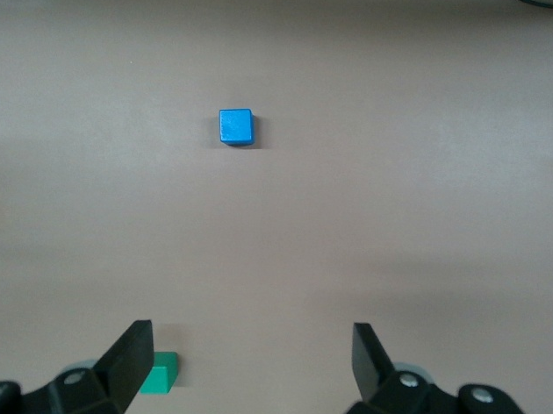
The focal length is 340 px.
[request] Is it the case that the robot bases near (114, 368) lies farther from the camera than the spot at (365, 70)? True or false?
[reply] false
[request] Guess how far the blue cube near (234, 126) is from the lens. (in centimeters)
[reply] 51.8cm
[request] How far is the spot at (355, 180) from where the picture was taken in centimeters?
[reply] 57.1cm
[request] What's the distance from my viewpoint to the spot at (345, 45) in centimeters?
[reply] 55.3cm
[request] Tell me the distance between the robot bases near (114, 368) and the blue cube near (234, 126). (in centimeters)
[reply] 44.0cm
[request] So how far away from us is the spot at (399, 35) in this picture in centimeters?
[reply] 54.9cm
